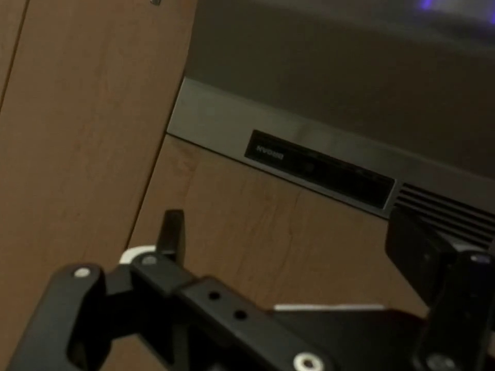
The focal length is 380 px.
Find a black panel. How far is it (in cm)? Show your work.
Location: (320, 168)
Endpoints: (248, 144), (389, 195)
Size in pixels = sqrt((389 - 248)**2 + (195 - 144)**2) = 150 px
True size ~ 14.2 cm
Distance from the camera = focal length * true size / size in pixels = 380 * 14.2 / 150 = 36.0 cm
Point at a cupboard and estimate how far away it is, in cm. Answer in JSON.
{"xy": [256, 231], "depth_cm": 39.7}
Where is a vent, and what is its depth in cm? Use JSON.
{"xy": [457, 213], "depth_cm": 32.8}
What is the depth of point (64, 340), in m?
0.08
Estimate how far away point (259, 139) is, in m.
0.39
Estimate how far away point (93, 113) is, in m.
0.46
